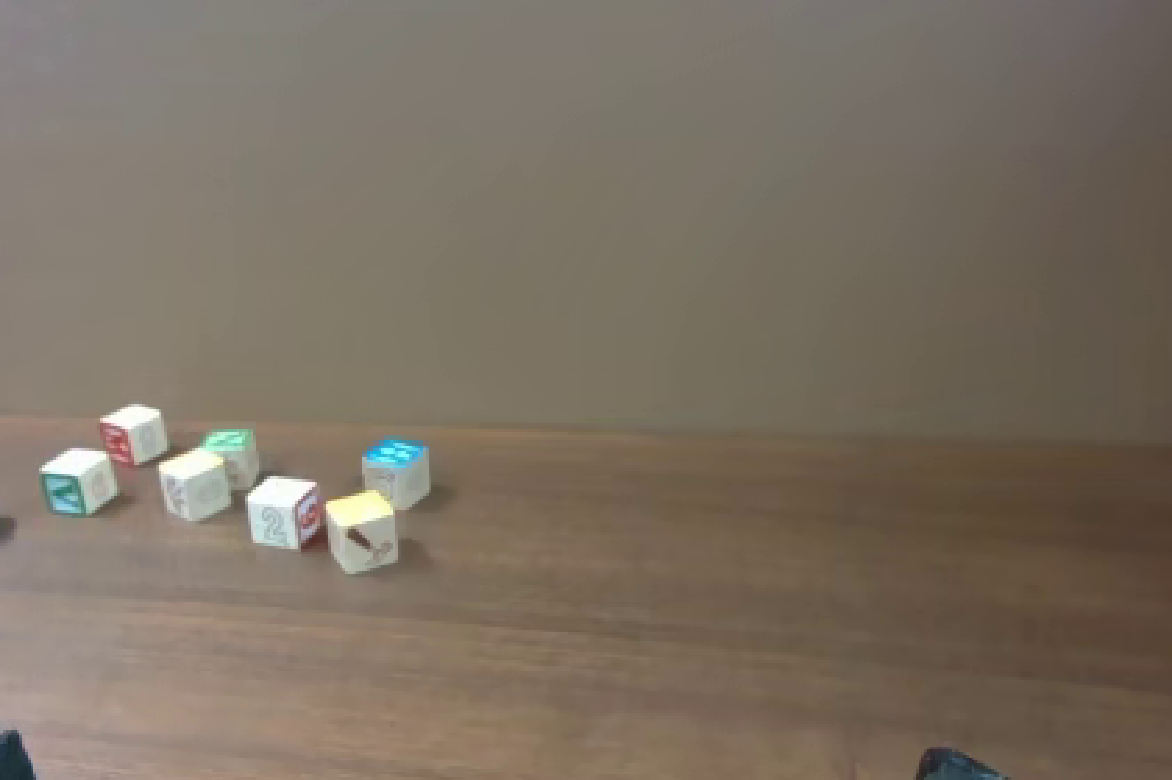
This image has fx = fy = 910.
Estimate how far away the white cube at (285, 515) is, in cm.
50.7
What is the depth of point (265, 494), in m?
0.503
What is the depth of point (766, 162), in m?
0.534
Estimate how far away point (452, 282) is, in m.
0.604
